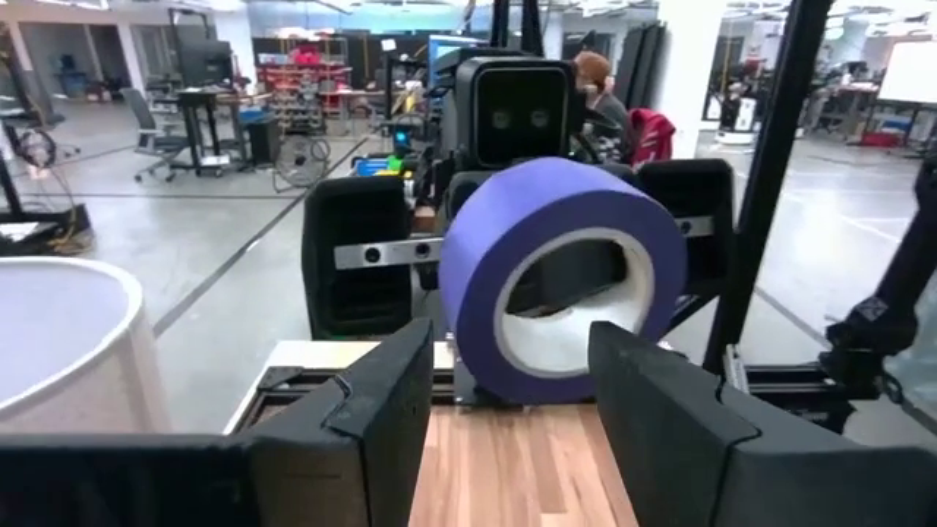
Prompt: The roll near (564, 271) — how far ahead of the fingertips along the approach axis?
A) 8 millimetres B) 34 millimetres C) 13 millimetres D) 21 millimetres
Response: B

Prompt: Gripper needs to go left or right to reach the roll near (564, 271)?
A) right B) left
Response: A

